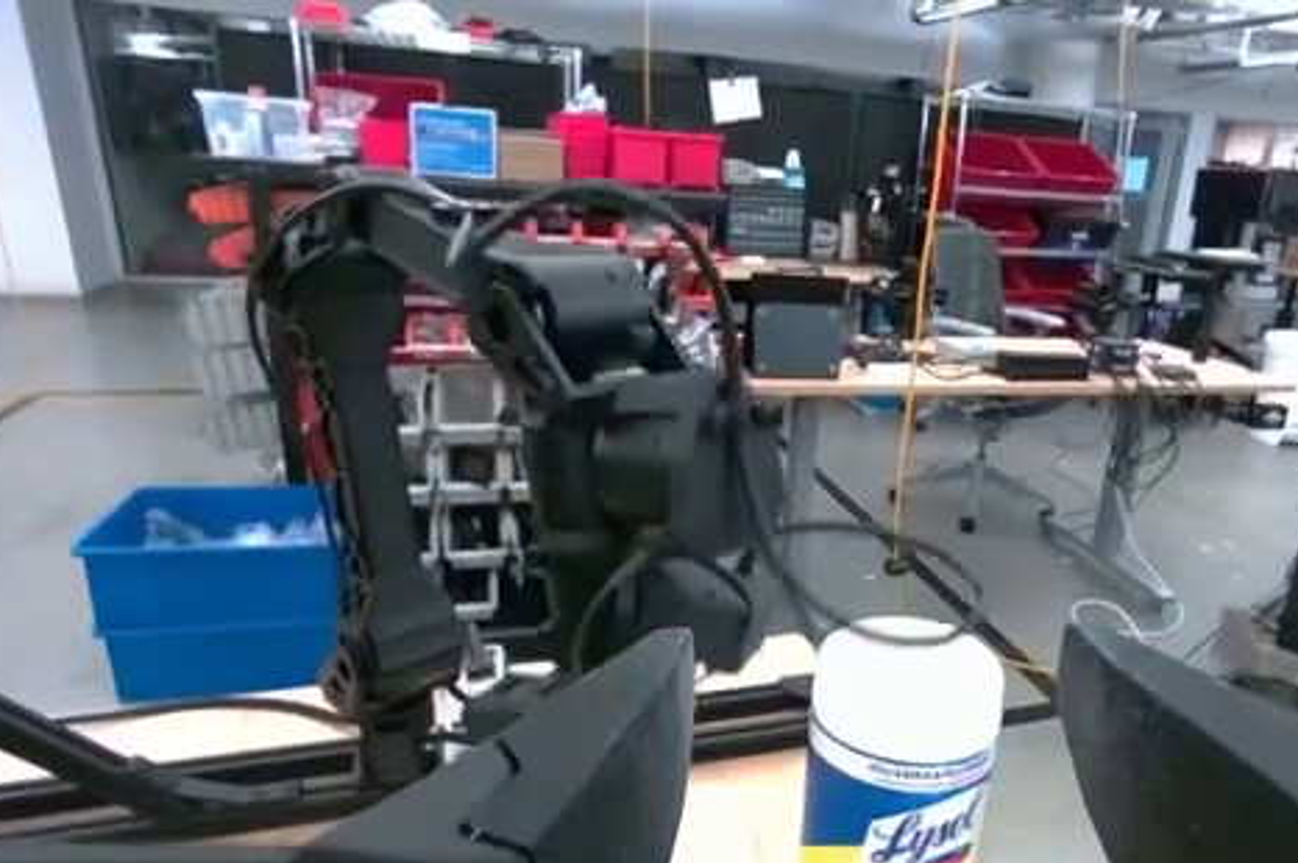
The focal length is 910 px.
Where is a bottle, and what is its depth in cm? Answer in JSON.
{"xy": [898, 808], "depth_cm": 48.2}
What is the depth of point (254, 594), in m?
2.090
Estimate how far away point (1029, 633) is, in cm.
279.4
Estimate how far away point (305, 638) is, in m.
2.156
